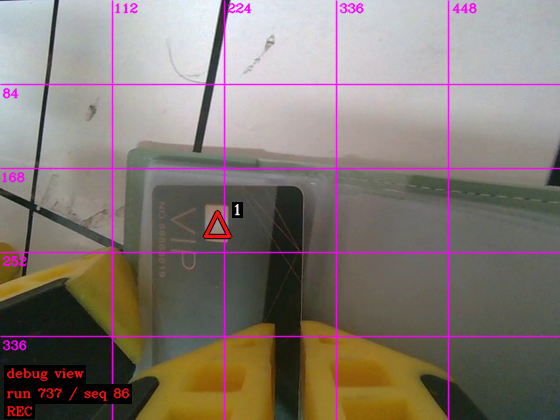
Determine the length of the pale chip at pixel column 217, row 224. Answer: Roughly 0.4 inches.
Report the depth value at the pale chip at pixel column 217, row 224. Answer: Roughly 4.0 inches.
